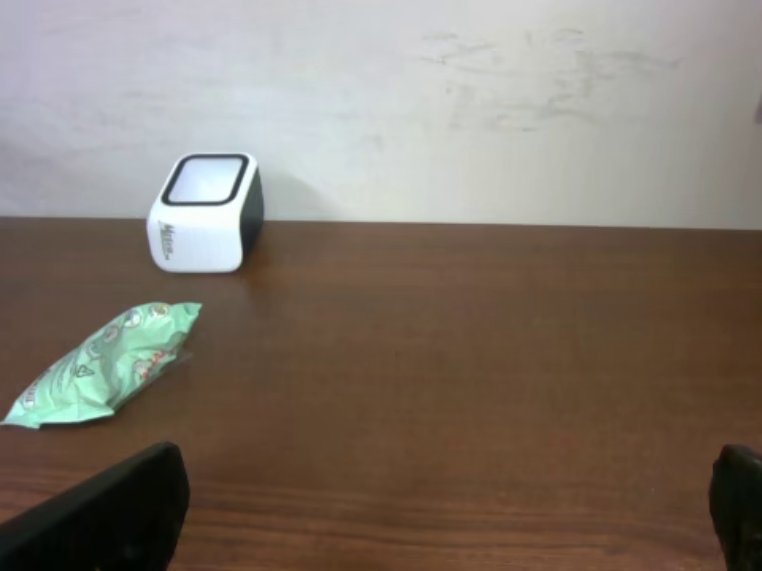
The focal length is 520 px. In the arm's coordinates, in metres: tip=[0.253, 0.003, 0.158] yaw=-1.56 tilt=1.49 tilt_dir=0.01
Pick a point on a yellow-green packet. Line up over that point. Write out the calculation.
Yellow-green packet: pixel (76, 394)
Spot straight below the gripper: below the image
Offset right in the image ≈ -0.226 m
Offset up in the image ≈ 0.175 m
Image right, in the arm's axes = (cos(yaw), sin(yaw)) = (cos(-1.56), sin(-1.56)) = (0.011, -1.000)
Image up, in the arm's axes = (-sin(yaw), cos(yaw)) = (1.000, 0.011)
Move = offset right * image right + offset up * image up = -0.226 * (0.011, -1.000) + 0.175 * (1.000, 0.011) = (0.173, 0.228) m
Goal = tip + move = (0.253, 0.003) + (0.173, 0.228) = (0.426, 0.231) m
Length of the move = sqrt(0.173^2 + 0.228^2) = 0.286 m
Lined up to begin with (within 0.02 m)? 0.286 >= 0.02, so no
